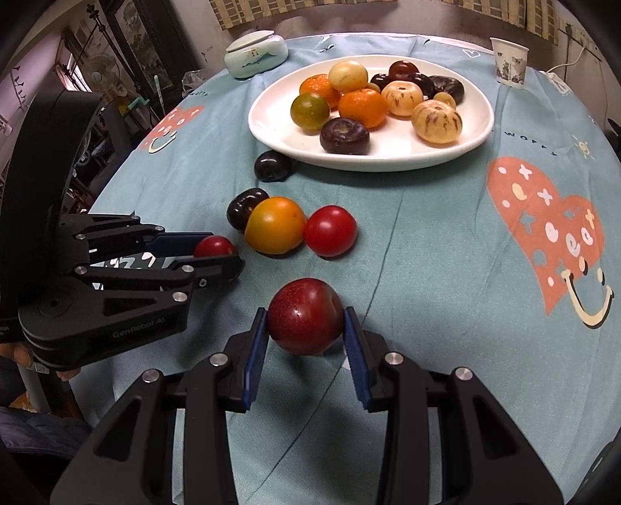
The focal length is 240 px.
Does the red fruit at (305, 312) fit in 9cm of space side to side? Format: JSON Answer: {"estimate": true}
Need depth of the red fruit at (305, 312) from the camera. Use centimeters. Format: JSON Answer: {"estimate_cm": 10.2}
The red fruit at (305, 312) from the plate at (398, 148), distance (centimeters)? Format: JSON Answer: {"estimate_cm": 15.8}
